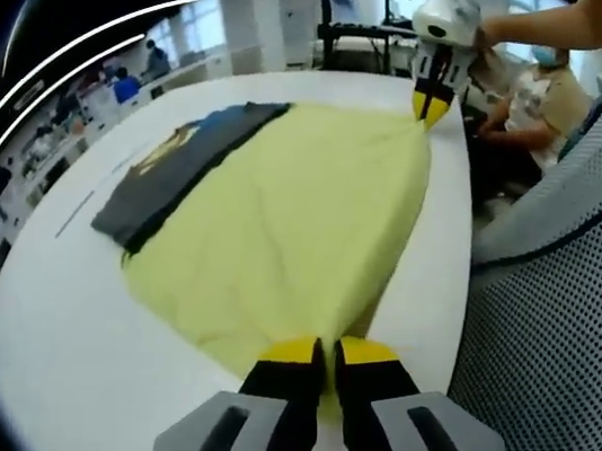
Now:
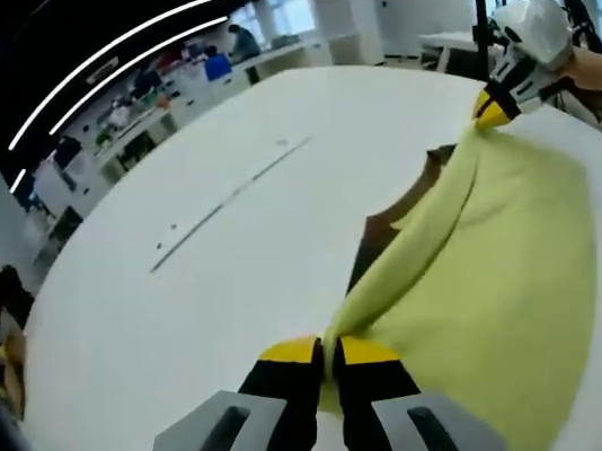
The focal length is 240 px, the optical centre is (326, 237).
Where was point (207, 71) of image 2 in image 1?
[117, 94]
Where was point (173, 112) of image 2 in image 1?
[86, 137]
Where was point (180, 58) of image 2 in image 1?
[98, 79]
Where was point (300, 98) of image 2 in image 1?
[162, 113]
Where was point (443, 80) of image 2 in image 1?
[270, 77]
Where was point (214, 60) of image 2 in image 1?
[124, 82]
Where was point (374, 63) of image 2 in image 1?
[279, 70]
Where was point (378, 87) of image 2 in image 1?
[214, 94]
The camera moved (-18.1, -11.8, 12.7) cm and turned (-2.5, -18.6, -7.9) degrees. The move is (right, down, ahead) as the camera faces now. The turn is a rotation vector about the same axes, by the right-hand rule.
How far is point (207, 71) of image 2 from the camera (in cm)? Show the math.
Same point in image 1: (117, 94)
Lens distortion: too large to triangulate
Depth ≈ 161.1 cm
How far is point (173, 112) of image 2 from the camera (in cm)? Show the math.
Same point in image 1: (86, 137)
Lens distortion: too large to triangulate
Depth ≈ 149.9 cm
